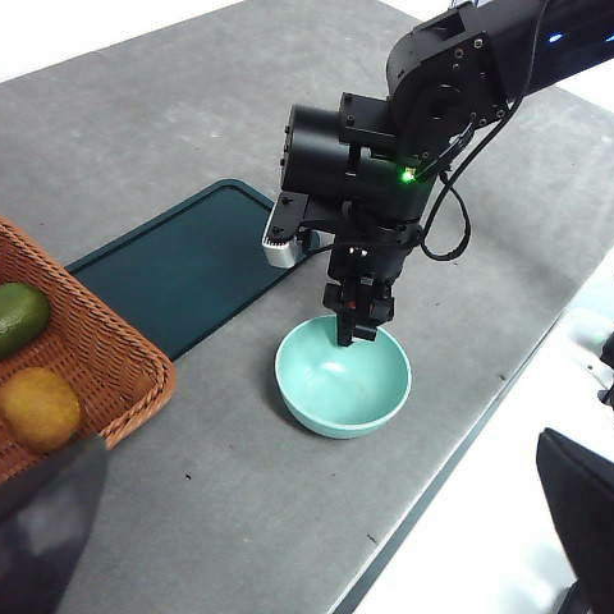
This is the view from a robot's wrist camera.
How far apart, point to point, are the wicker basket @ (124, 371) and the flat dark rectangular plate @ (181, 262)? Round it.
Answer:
I get 17 cm.
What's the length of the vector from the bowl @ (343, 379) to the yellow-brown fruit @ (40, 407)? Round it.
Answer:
roughly 26 cm
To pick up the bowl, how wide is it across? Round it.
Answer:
Roughly 12 cm.
